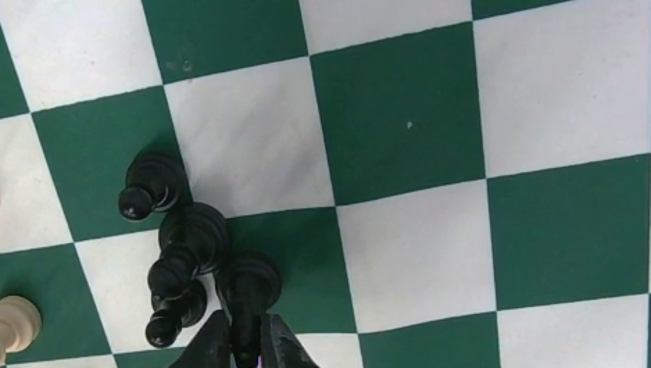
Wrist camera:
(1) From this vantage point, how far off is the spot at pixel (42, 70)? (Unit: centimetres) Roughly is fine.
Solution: 15 cm
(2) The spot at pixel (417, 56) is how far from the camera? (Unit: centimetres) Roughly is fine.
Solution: 14 cm
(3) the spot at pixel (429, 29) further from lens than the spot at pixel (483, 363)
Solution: nope
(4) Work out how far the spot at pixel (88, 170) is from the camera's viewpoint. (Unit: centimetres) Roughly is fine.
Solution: 15 cm
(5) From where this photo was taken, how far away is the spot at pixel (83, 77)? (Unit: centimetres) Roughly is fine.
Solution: 15 cm
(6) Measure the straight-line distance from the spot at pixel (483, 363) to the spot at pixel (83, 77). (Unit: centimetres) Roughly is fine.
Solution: 13 cm
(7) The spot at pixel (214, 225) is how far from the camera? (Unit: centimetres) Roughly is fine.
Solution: 15 cm
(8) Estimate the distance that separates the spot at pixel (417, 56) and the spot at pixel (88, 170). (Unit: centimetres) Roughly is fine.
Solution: 9 cm
